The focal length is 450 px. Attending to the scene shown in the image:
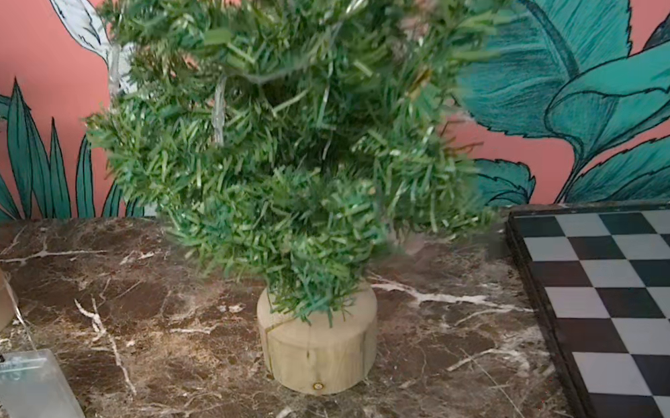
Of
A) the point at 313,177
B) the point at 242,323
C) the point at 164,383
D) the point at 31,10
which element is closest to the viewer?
the point at 313,177

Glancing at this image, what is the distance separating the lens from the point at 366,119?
0.774 feet

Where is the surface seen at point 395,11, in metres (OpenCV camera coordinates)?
(0.019, -0.067, 0.191)

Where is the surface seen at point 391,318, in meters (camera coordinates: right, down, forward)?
(0.046, 0.092, 0.419)

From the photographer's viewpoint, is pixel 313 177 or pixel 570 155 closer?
pixel 313 177

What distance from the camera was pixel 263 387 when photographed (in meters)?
0.35

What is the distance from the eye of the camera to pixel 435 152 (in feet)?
0.70

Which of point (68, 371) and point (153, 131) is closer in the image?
point (153, 131)

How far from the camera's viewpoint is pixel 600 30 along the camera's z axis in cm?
51.4

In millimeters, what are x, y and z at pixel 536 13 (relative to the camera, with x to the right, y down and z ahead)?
(172, -161, 508)

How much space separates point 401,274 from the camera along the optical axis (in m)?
0.47

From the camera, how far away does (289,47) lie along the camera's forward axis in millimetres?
209

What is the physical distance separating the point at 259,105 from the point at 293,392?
0.701 feet

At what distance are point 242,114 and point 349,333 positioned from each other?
0.17 metres

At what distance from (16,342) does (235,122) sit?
1.156 ft

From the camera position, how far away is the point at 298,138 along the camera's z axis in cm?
25.5

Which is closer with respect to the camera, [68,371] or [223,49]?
[223,49]

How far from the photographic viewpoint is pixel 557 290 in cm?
40.1

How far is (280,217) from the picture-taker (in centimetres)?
22.5

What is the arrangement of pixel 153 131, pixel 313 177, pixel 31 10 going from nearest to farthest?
pixel 313 177 < pixel 153 131 < pixel 31 10

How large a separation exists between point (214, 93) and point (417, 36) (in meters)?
0.10

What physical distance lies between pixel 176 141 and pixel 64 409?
227mm

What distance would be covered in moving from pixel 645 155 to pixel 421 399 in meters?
0.36
